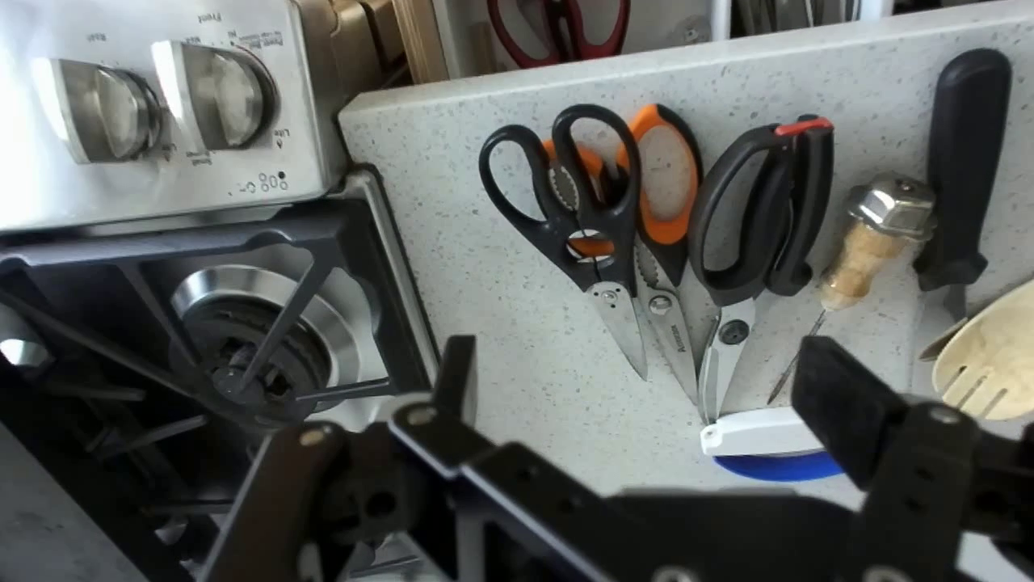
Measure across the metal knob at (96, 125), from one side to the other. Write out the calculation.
Actual size ≈ 5.1 cm
Edges: (96, 65), (96, 162)
Apparent size = 162 - 65 = 97 px
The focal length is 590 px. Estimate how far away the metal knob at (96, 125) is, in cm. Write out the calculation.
Depth = focal length × actual size / apparent size = 590 × 5.1 / 97 = 31.0 cm
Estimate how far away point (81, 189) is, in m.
0.35
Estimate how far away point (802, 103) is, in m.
0.30
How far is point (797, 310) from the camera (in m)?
0.37
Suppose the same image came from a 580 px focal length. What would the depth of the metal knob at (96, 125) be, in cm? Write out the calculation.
Depth = focal length × actual size / apparent size = 580 × 5.1 / 97 = 30.5 cm
